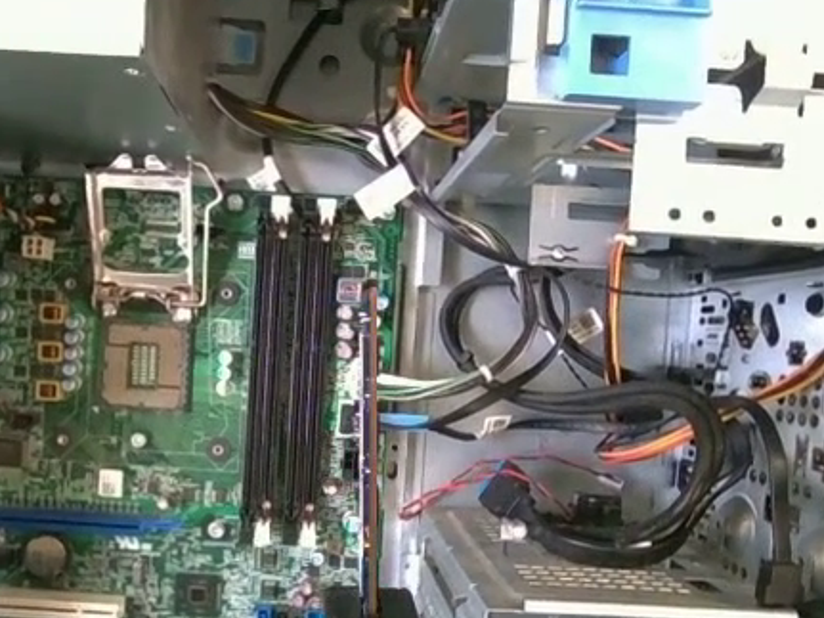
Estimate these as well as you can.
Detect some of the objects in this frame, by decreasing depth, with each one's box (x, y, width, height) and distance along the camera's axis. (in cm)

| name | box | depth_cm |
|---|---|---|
| black cable bundle | [438, 266, 99, 107] | 37.3 |
| metal CPU socket bracket | [86, 157, 126, 164] | 35.8 |
| black cable bundle | [509, 383, 217, 185] | 28.0 |

